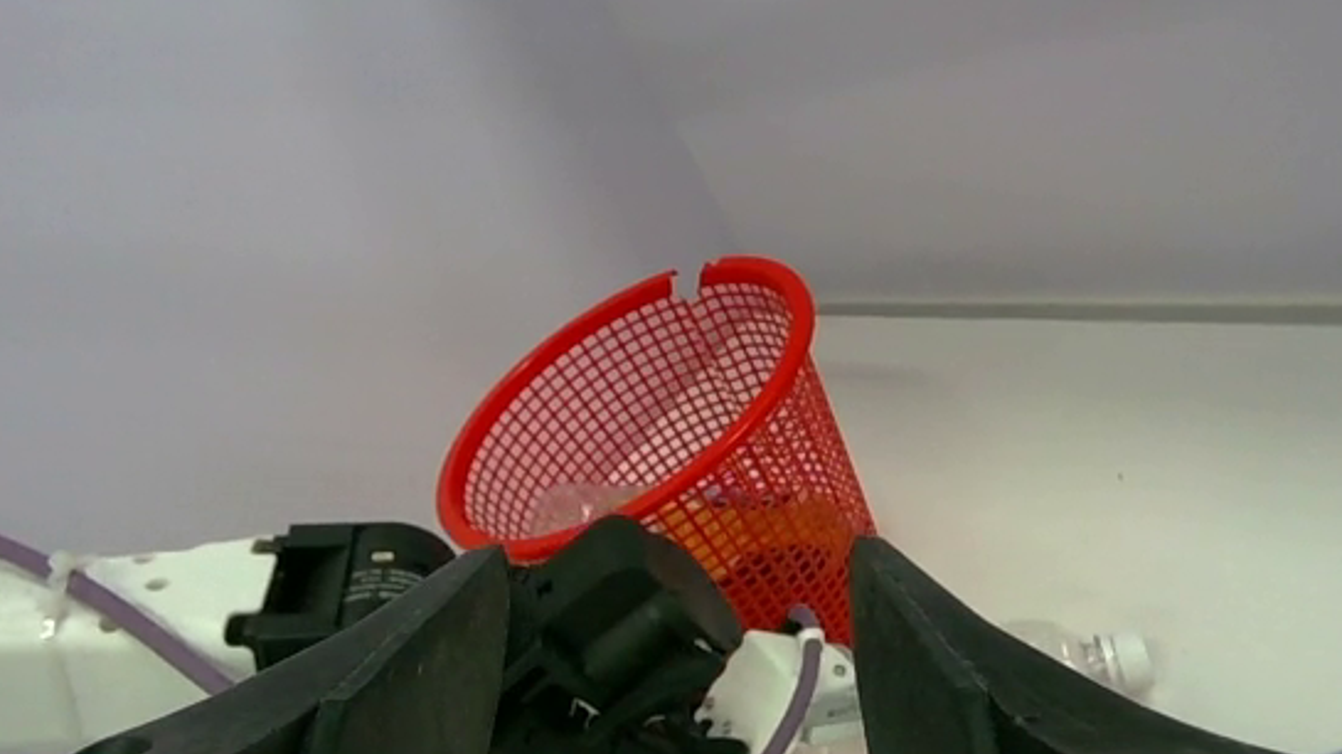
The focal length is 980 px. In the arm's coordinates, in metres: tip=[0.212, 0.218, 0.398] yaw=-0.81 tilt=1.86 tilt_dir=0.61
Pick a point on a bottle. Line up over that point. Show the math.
Bottle: pixel (1114, 659)
Where the gripper would land: below the picture
Error right in the picture ≈ 0.066 m
Error up in the picture ≈ 0.245 m
Picture right, in the arm's axes = (cos(yaw), sin(yaw)) = (cos(-0.81), sin(-0.81)) = (0.689, -0.724)
Picture up, in the arm's axes = (-sin(yaw), cos(yaw)) = (0.724, 0.689)
Move = error right × picture right + error up × picture up = 0.066 × (0.689, -0.724) + 0.245 × (0.724, 0.689) = (0.223, 0.121) m
Goal = tip + move = (0.212, 0.218) + (0.223, 0.121) = (0.435, 0.339) m
Distance to move = √(0.223² + 0.121²) = 0.254 m
Lined up before the move (within 0.02 m)? 0.254 ≥ 0.02, so no
